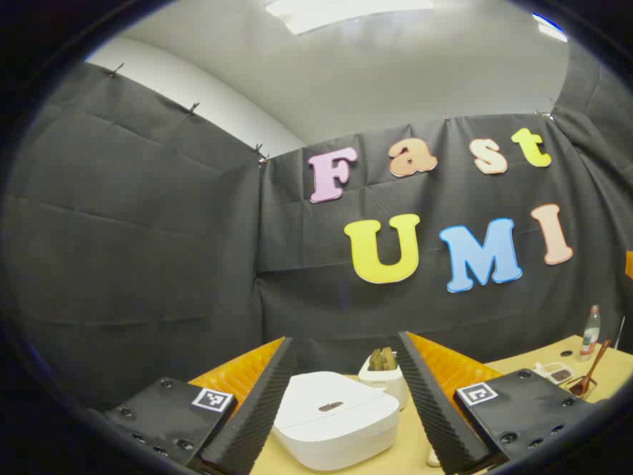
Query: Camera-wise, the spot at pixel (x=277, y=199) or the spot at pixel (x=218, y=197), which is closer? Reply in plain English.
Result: Pretty sure it's the spot at pixel (x=218, y=197).
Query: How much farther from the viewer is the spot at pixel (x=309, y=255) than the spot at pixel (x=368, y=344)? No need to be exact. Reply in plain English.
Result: Just about 253mm.
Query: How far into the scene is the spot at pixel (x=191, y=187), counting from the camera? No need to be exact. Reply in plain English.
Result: Somewhere near 998mm.
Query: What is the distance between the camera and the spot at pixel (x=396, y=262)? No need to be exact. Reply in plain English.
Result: 962mm from the camera.
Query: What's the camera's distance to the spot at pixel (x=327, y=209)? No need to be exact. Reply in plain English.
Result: Around 1194mm.
